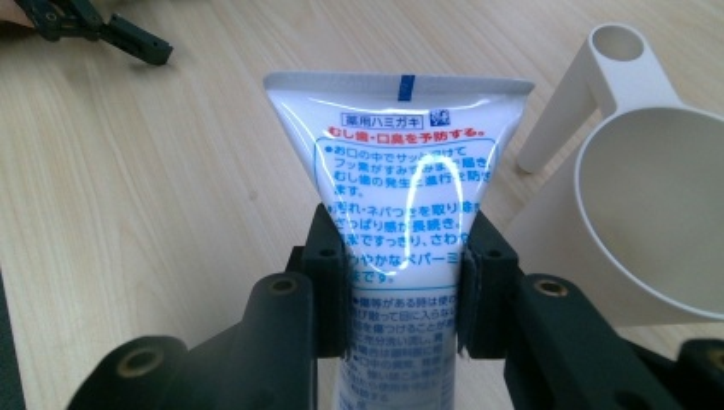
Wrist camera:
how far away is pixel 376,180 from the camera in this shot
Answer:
8.1 centimetres.
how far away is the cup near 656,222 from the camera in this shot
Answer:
16.6 centimetres.
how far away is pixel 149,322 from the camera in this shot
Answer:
20.4 centimetres.
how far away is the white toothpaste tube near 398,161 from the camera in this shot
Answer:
8.0 centimetres.
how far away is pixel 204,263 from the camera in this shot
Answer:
21.7 centimetres.
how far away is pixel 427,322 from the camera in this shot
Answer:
8.3 centimetres.
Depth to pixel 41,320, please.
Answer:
20.7 centimetres.
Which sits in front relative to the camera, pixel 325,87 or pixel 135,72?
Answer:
Pixel 325,87.
